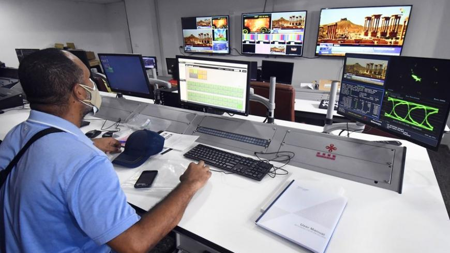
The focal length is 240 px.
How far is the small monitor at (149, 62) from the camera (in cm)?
425.8
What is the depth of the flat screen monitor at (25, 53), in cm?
312.9
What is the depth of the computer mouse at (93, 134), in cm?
160.1
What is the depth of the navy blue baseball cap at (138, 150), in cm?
124.7
